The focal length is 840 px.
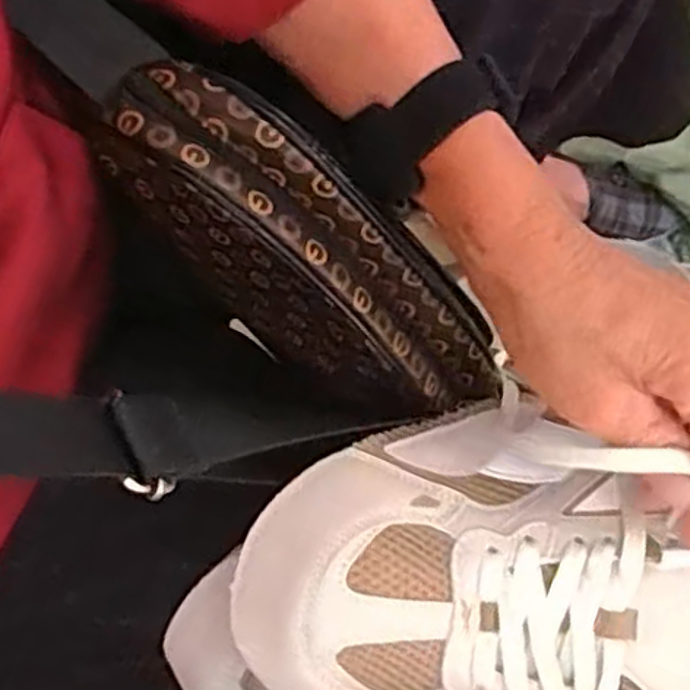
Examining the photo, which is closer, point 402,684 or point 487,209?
point 487,209

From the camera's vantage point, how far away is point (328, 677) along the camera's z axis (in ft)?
1.024

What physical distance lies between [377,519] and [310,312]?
3.80 inches

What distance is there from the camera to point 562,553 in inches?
12.83

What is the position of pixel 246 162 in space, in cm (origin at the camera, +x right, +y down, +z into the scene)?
(-3.7, -6.8, 31.0)

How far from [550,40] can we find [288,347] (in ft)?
0.644

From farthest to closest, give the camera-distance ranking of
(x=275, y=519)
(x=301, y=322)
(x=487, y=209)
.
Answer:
(x=301, y=322)
(x=275, y=519)
(x=487, y=209)

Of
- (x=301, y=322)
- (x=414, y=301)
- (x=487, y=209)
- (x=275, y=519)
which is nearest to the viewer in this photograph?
(x=487, y=209)

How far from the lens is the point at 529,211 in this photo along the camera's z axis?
28.6 cm

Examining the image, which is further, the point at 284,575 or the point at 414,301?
the point at 414,301

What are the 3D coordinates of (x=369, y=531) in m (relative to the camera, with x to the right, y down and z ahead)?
(0.009, 0.067, 0.313)

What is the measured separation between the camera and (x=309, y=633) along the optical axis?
300mm

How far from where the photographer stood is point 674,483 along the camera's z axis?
0.305 metres

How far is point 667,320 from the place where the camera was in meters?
0.274

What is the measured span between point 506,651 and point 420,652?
0.033 metres

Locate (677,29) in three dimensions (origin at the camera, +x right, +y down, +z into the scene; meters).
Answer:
(0.205, -0.194, 0.512)

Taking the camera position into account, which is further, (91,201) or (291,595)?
(91,201)

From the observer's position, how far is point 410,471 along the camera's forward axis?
33.7 centimetres

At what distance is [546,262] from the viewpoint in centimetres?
28.1

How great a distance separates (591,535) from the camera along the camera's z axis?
0.329m

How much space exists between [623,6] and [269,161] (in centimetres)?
19.8

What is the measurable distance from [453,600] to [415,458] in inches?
2.17

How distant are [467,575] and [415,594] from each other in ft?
0.078
